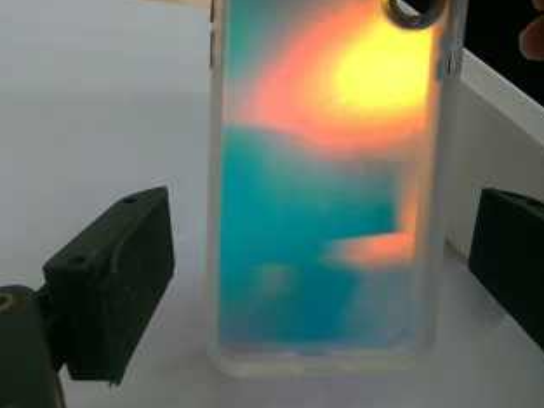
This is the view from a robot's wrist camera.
Tell me how far into the scene the case @ (324, 169) sits, measured from the camera. In inches, please. Roughly is fine. Number only.
4
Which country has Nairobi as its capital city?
Nairobi is the capital of Kenya.
Could you estimate how far the surface at (371, 85) is from the camera? In inches, please. Roughly is fine. Number only.
4
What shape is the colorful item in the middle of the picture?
A rectangle with rounded corners
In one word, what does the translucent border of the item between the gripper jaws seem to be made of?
Plastic
Tell me if the surface at (37, 311) is nearer to the camera than 1 inch.
no
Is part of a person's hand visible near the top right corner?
Yes, some fingertips can be seen at the upper right edge.
